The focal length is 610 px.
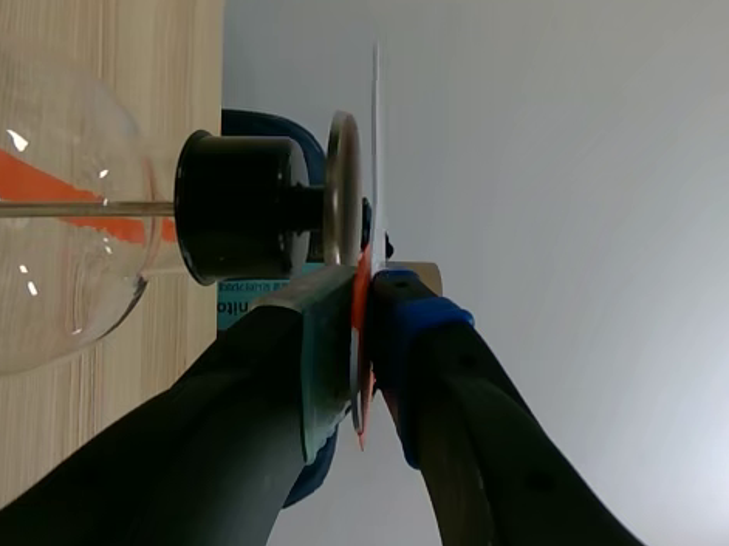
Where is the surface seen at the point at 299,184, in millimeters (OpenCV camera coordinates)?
(-16, -22, 151)

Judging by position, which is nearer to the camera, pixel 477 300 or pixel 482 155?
pixel 482 155

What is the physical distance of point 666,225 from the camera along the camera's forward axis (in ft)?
3.636

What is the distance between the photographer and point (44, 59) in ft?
0.970

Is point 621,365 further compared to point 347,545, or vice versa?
point 347,545

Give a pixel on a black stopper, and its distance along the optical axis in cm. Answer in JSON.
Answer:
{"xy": [236, 206], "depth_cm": 14.1}

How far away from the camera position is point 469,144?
1.048m

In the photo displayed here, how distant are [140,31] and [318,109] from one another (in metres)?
0.649

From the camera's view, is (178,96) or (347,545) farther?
(347,545)

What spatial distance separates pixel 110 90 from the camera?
1.171ft

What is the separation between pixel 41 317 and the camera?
0.289 m

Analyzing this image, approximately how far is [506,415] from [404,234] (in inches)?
42.84

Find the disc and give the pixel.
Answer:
(378, 139)

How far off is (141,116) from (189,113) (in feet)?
0.282

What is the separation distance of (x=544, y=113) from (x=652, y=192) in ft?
0.871

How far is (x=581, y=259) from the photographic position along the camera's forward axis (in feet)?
3.823

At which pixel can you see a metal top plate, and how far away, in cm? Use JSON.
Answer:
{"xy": [344, 192], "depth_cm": 13.7}

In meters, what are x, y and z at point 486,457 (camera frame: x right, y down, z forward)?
(0.014, 0.021, 0.068)

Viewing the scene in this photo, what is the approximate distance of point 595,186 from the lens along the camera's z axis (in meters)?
1.076

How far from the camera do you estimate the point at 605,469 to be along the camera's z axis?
1547mm
